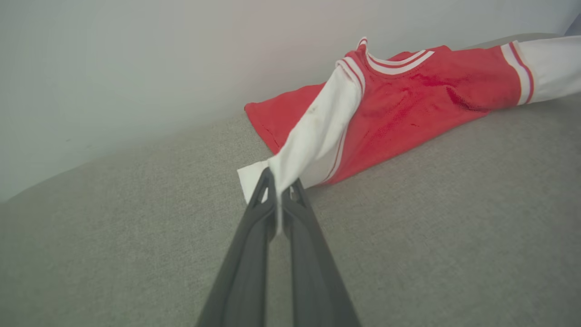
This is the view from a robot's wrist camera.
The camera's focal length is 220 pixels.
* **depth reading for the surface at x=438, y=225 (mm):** 181
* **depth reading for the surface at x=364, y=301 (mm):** 151
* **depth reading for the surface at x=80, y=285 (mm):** 173
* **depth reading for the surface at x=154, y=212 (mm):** 216
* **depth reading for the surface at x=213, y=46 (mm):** 403
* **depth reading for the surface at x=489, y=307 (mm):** 141
